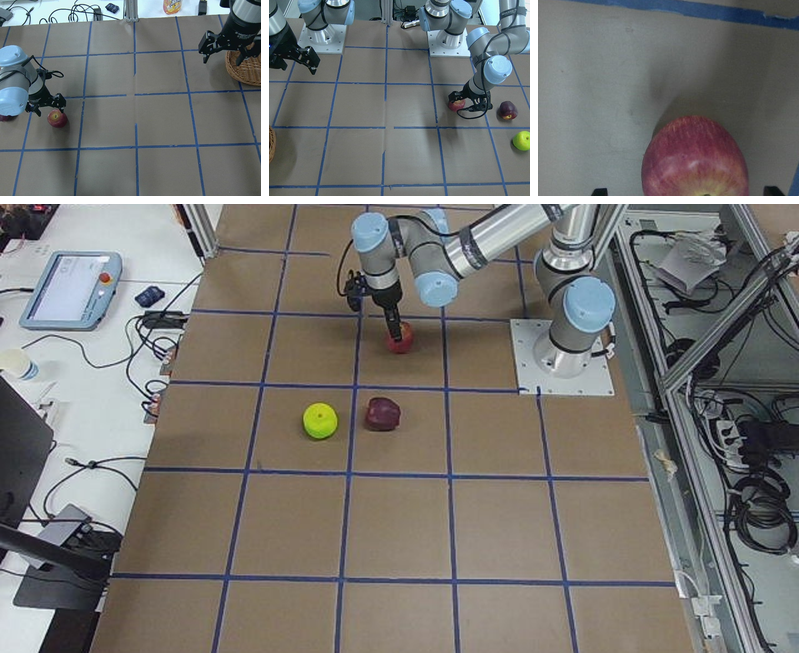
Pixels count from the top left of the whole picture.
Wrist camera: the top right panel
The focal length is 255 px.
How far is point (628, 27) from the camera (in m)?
0.187
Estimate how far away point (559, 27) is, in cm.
18.9
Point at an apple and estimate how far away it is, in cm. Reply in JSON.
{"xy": [695, 173], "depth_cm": 15.3}
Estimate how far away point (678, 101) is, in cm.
20.4
